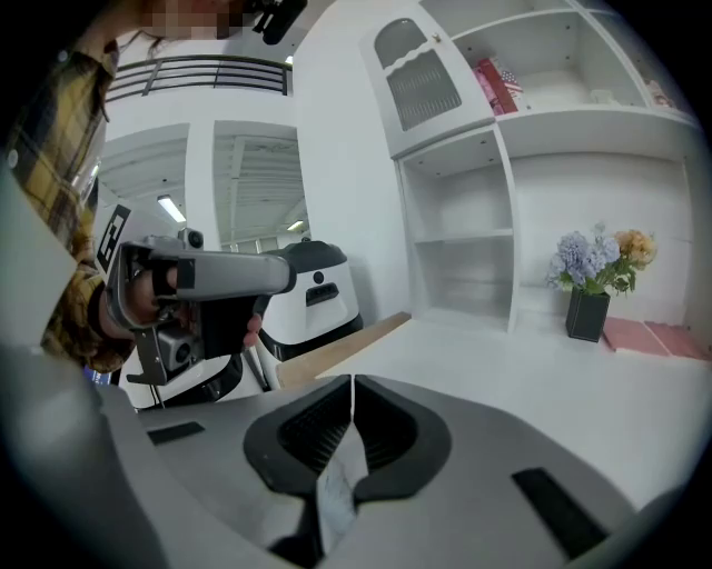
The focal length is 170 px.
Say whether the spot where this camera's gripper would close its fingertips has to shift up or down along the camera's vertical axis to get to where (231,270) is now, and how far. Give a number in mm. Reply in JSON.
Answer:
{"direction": "up", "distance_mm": 64}

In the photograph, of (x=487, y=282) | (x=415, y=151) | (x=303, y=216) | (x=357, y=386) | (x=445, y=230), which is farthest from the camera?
(x=303, y=216)

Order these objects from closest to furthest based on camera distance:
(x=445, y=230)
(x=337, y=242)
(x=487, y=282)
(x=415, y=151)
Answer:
(x=415, y=151) < (x=487, y=282) < (x=445, y=230) < (x=337, y=242)

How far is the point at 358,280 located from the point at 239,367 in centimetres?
81.0

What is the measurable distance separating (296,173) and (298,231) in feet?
11.09

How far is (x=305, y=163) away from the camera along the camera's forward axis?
49.72 inches

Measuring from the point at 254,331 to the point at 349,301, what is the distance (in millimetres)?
711

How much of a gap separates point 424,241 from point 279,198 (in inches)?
151.16

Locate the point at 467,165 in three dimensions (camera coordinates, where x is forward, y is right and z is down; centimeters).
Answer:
(40.8, 35.6, -39.8)

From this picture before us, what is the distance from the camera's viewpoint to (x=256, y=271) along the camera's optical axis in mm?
98

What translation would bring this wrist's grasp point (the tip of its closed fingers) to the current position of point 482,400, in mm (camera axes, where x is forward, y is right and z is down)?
(87, 200, 120)

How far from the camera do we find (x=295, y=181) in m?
2.67

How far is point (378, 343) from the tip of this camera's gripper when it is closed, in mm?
334

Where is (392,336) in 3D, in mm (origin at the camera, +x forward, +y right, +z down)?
(447, 97, 132)

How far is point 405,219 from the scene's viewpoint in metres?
0.46

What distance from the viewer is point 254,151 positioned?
5.076ft

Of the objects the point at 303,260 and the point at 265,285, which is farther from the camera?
the point at 303,260

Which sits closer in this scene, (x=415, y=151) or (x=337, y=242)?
(x=415, y=151)

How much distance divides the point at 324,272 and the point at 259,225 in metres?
5.33

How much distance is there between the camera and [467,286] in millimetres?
573

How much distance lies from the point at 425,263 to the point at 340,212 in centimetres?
76.8

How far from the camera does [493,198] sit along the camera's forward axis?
425 millimetres

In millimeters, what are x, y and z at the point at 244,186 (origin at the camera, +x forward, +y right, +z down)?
(2290, -1929, -1759)

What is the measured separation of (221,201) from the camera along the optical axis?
244.7 centimetres

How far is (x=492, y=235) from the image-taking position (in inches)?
11.92

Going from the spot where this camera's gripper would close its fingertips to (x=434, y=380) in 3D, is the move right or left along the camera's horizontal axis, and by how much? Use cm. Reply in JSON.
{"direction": "right", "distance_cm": 14.7}

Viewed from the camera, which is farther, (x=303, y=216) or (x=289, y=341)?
(x=303, y=216)
